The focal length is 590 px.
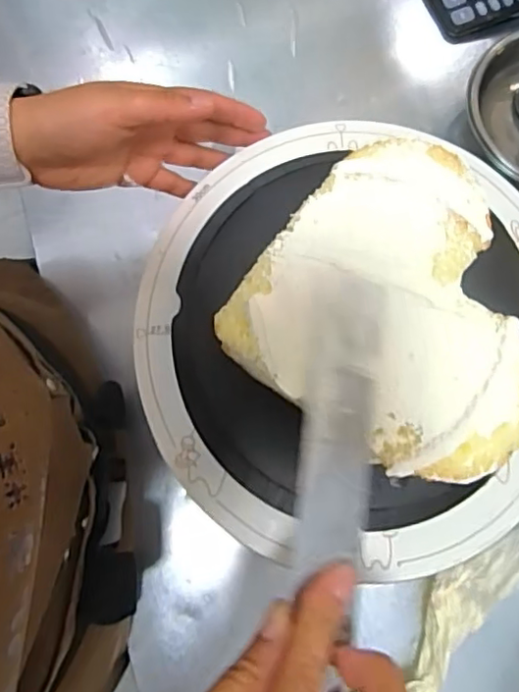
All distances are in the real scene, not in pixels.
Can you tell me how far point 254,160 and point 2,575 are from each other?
27.9cm

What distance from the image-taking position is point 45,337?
464 mm

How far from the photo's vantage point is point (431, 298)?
298 mm

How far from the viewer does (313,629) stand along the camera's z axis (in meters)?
0.273

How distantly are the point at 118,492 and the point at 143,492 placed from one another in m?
0.090

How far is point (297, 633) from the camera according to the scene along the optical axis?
27.3 centimetres

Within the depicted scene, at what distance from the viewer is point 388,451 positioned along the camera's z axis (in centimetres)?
29.8

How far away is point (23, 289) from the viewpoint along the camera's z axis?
0.527 m

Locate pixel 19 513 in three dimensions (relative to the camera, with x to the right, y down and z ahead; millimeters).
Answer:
(-98, 61, 270)

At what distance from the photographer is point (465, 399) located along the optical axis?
0.296 meters

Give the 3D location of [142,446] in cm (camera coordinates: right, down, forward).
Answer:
(-9.8, 7.3, 54.3)

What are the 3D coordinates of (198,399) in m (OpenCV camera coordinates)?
(-0.037, 0.025, 0.391)

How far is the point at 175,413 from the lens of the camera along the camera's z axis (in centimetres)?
39.0

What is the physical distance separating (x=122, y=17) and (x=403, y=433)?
55.6 centimetres

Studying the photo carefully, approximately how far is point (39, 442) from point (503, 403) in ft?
0.741

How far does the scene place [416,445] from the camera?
0.973ft
